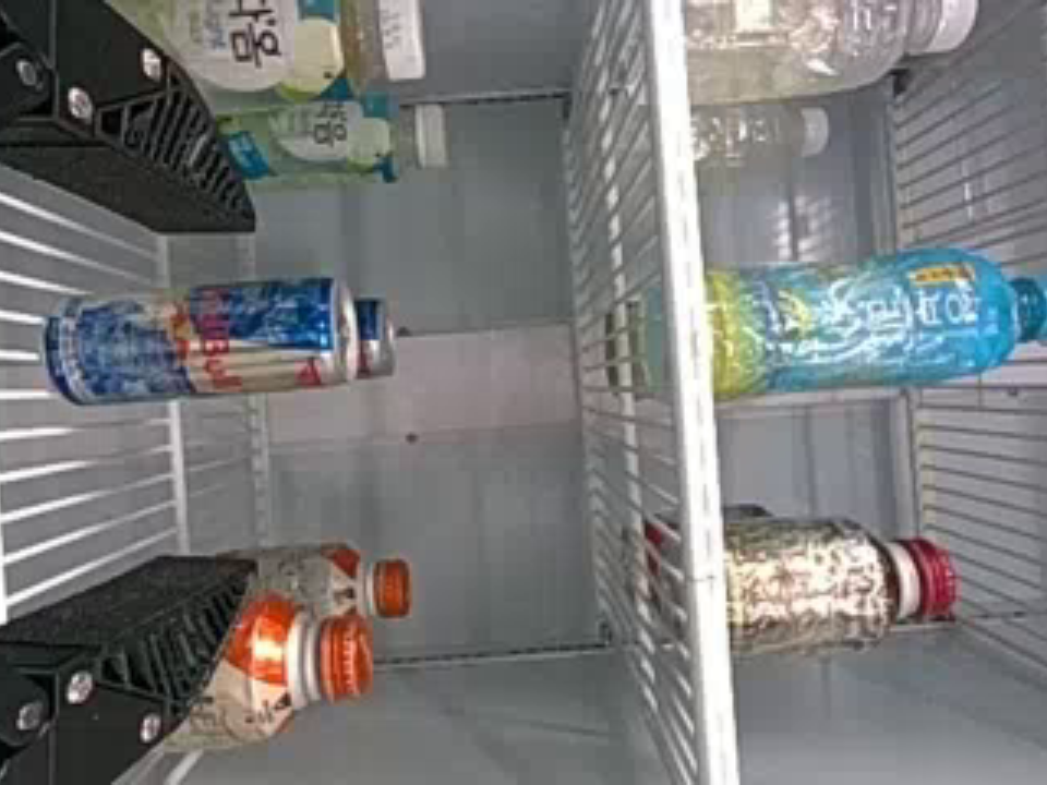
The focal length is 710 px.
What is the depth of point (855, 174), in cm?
61.4
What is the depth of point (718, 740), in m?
0.270
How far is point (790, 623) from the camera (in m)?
0.321
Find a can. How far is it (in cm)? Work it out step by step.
Location: (233, 338)
Endpoints: (196, 290), (204, 394)
Size in the image = sqrt((204 - 196)^2 + (394 - 290)^2) = 104 px
True size ≈ 4.7 cm
Depth = focal length * true size / size in the image = 710 * 4.7 / 104 = 32.1 cm
